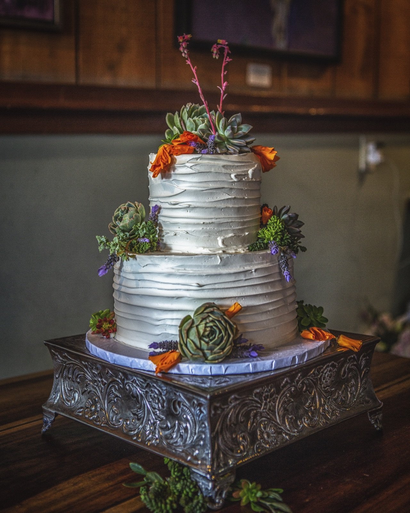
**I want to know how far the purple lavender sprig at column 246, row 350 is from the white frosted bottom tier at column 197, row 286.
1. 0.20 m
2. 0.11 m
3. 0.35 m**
2

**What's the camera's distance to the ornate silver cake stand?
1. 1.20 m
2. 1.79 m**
1

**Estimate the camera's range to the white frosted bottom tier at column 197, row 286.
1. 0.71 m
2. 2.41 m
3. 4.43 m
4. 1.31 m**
4

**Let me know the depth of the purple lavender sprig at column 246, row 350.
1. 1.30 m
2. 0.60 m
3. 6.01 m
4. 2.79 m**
1

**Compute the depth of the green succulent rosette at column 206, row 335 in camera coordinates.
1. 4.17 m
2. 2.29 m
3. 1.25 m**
3

